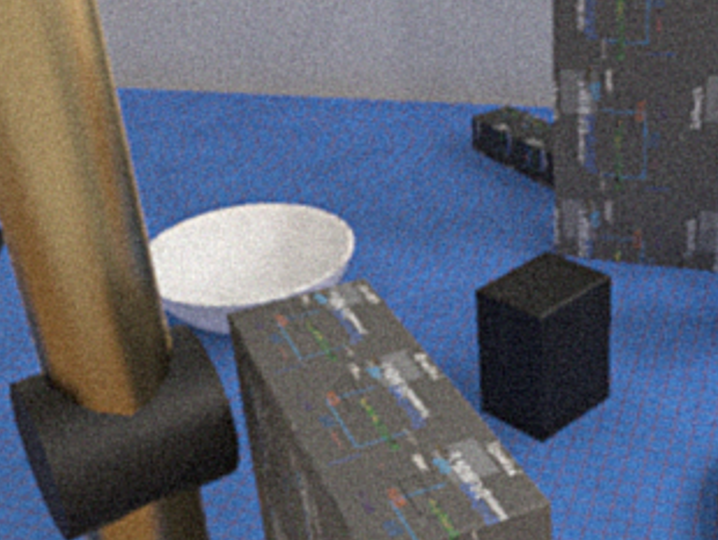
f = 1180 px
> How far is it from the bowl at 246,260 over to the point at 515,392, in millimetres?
306mm
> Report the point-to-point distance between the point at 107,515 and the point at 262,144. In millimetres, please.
814mm
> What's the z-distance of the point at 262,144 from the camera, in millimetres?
1217mm
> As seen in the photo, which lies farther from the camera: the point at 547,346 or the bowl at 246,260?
the bowl at 246,260
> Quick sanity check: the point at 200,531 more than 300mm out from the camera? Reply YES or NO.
YES
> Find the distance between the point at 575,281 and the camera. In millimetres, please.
723mm
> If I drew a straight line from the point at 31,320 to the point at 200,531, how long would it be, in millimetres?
115mm
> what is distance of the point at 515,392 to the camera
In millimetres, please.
734mm
